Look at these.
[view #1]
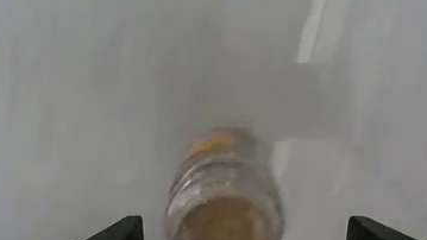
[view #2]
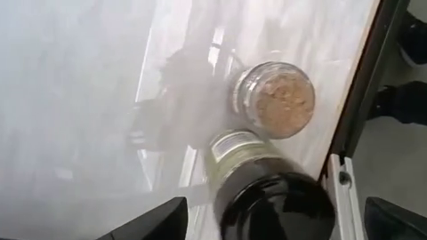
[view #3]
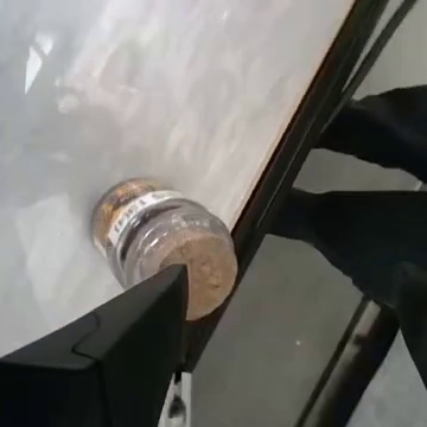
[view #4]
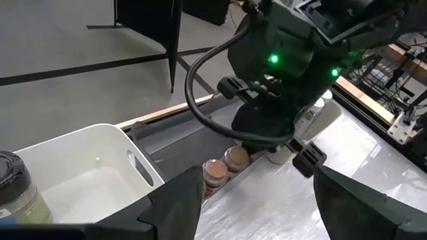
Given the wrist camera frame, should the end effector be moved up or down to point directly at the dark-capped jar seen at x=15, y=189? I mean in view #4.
Down.

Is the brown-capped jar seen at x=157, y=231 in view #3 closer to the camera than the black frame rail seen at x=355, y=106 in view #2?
Yes.

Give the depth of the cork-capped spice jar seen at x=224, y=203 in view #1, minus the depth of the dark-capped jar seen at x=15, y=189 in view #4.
-89 mm.

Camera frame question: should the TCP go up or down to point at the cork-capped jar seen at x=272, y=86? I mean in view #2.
Up.

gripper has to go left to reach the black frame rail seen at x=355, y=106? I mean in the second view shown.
No.

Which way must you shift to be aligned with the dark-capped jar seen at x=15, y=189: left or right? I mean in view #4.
Left.

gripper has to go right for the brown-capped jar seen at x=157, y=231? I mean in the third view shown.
No.

